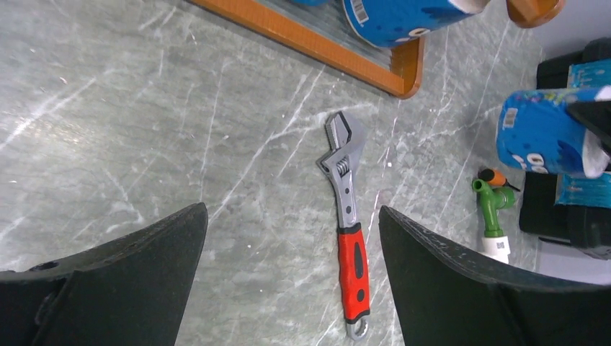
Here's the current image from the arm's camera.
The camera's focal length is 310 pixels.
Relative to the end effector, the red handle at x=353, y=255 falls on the right.
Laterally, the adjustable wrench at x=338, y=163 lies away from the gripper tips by 1.6 inches right.
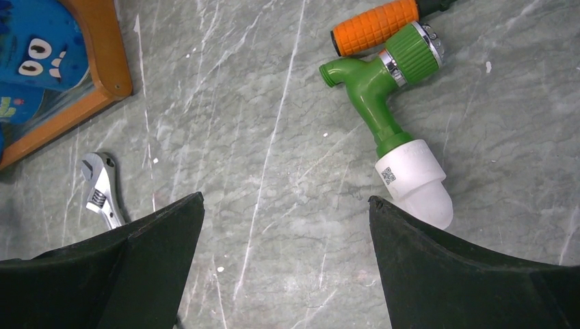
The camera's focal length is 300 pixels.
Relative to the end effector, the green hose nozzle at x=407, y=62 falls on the right.
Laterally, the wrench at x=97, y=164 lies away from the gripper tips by 9.2 inches left.
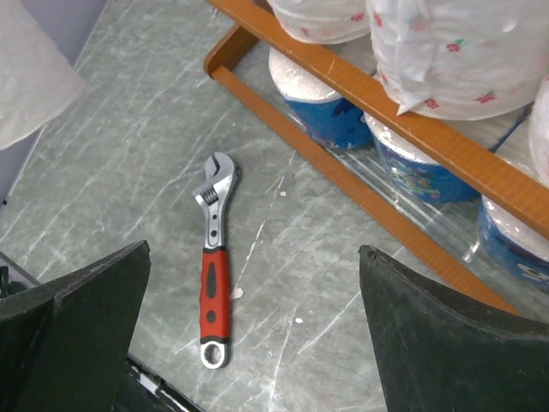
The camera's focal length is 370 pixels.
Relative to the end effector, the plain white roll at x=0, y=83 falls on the left.
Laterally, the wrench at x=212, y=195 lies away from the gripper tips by 2.4 inches left.
